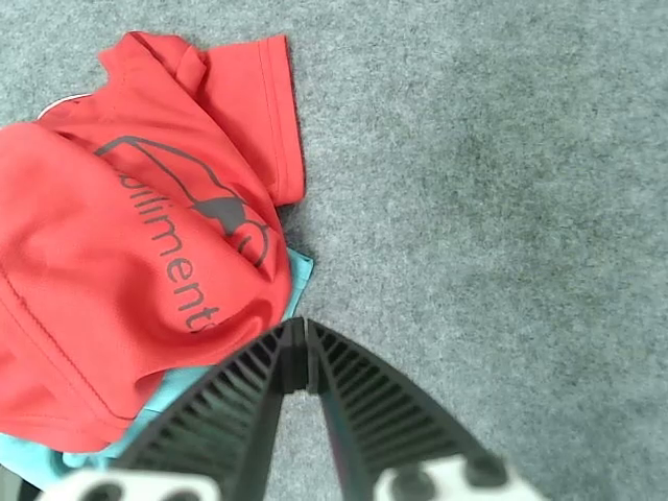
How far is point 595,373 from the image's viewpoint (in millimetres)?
260

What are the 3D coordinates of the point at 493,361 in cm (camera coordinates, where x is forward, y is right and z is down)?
(26.3, 9.3, 6.3)

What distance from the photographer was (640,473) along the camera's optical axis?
26.4 centimetres

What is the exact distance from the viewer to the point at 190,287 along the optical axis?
0.206m

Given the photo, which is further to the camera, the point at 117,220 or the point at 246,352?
the point at 117,220

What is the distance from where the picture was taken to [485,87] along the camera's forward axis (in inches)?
9.92

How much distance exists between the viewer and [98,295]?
0.625ft

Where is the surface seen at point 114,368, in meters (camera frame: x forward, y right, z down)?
(0.190, -0.084, 0.049)

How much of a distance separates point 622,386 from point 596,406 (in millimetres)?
18

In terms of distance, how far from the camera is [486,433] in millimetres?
265

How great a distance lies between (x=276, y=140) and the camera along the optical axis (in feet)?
0.831

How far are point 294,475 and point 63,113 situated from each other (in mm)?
236

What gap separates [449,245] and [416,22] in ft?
0.393

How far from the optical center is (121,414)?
0.635ft

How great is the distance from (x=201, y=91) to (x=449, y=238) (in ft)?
0.507

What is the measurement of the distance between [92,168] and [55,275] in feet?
0.160

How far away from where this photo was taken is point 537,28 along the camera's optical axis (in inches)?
9.77

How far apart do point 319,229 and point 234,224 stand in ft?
0.195

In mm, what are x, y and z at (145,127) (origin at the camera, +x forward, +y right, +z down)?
(226, -85, -56)

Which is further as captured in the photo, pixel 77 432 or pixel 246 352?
pixel 77 432
